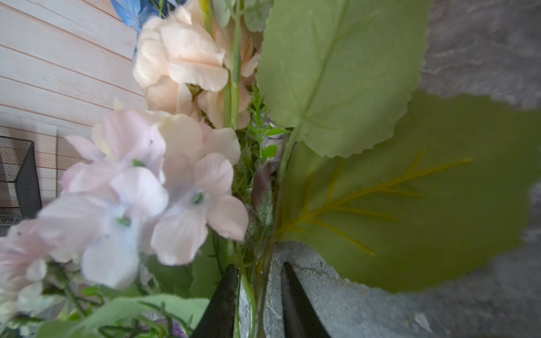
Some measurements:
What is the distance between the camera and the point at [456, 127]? 8.4 centimetres
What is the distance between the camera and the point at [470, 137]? 8.0 centimetres
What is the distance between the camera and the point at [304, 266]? 13.6 centimetres
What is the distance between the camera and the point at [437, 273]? 8.4 centimetres
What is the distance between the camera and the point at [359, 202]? 11.1 centimetres
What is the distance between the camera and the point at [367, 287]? 10.5 centimetres
